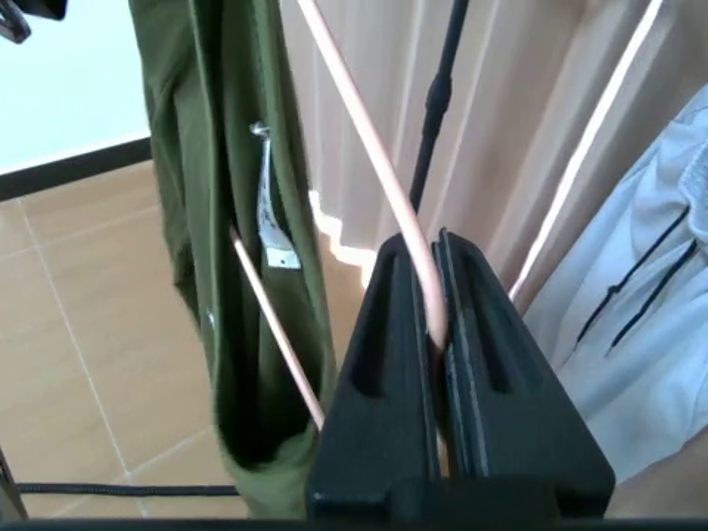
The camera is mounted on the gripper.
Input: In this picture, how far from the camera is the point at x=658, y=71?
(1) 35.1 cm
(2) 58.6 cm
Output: (2) 58.6 cm
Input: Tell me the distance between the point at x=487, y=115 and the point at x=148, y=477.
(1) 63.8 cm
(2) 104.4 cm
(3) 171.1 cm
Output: (2) 104.4 cm
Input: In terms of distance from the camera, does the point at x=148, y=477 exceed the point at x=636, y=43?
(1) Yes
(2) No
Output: (1) Yes
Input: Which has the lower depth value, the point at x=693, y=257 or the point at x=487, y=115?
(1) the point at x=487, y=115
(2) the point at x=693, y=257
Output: (2) the point at x=693, y=257
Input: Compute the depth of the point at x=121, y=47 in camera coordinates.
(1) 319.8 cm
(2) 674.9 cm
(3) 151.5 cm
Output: (3) 151.5 cm
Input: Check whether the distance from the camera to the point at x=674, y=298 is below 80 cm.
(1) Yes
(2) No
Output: (1) Yes
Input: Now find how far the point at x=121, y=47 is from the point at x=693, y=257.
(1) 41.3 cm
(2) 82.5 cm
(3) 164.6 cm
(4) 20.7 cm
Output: (3) 164.6 cm
